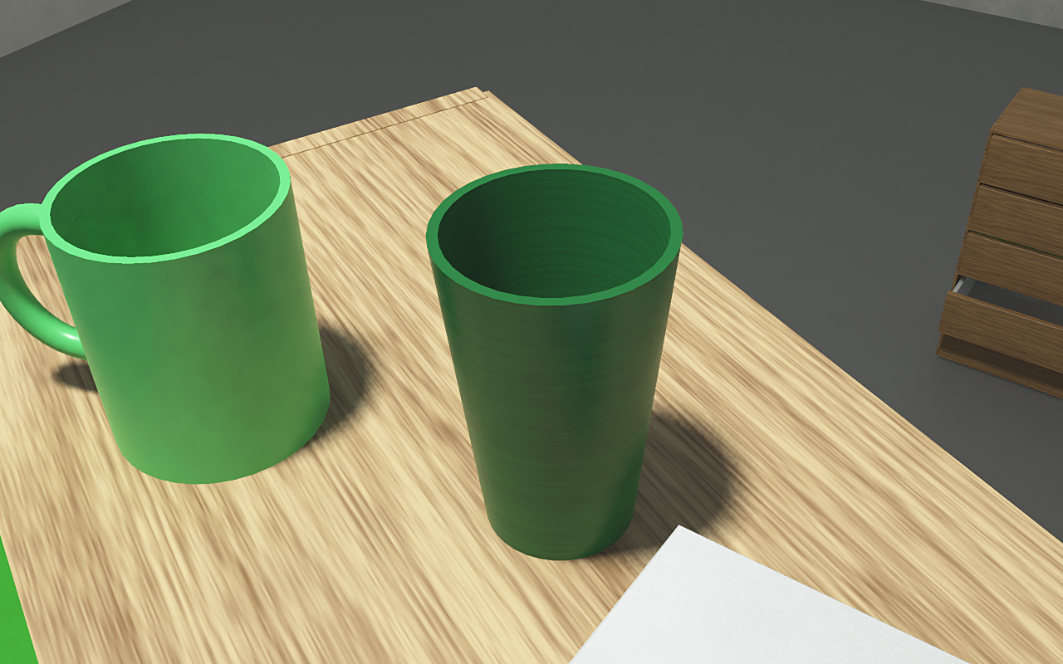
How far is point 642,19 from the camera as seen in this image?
12.401ft

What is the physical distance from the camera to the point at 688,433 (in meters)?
0.378

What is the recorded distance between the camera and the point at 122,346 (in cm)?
33.4

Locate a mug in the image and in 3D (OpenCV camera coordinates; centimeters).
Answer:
(185, 321), at (-9.8, -0.3, 32.7)

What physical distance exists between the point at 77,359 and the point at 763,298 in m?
2.264

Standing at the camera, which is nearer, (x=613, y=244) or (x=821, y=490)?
(x=613, y=244)

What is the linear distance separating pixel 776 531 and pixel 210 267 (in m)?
0.181

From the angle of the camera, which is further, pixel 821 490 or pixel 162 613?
pixel 821 490

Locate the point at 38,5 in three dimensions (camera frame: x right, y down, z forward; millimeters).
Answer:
(-1600, -1061, 3752)

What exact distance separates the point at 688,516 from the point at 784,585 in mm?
95

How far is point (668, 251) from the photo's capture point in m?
0.283

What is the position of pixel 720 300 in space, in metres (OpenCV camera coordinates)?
(0.071, -0.012, 0.434)

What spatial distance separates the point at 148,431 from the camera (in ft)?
1.165

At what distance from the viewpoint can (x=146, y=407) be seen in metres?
0.348

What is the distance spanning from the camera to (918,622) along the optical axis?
316 mm

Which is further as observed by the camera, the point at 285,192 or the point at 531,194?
the point at 285,192

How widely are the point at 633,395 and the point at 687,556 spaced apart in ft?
0.171

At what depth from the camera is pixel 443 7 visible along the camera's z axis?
391.1 cm
